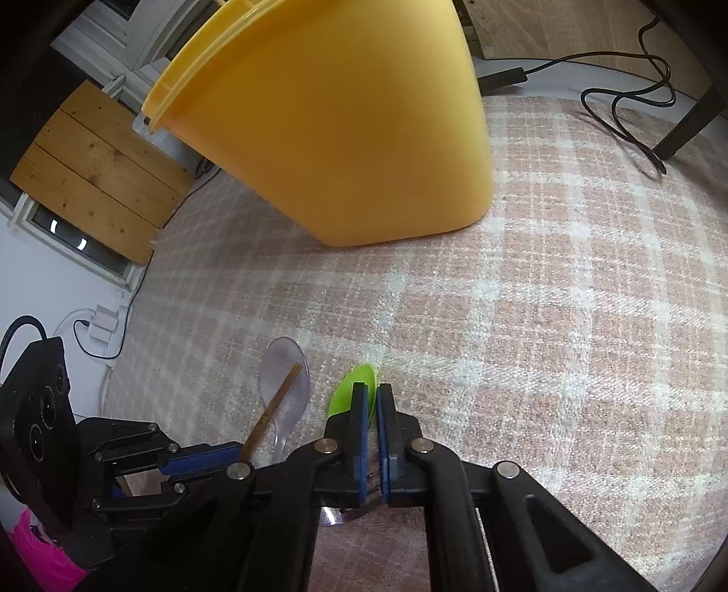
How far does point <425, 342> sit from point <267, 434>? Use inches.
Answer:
4.3 inches
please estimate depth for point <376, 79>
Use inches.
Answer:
2.5 inches
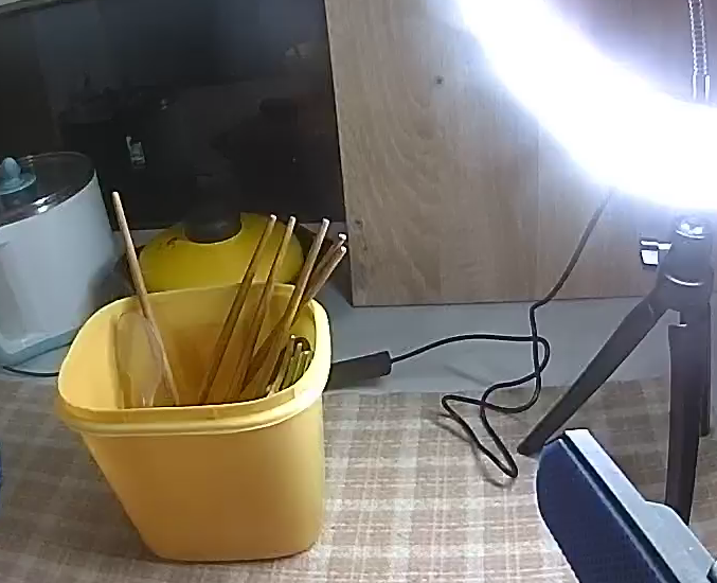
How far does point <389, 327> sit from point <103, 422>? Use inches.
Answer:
13.2 inches
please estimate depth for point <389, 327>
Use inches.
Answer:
23.4 inches
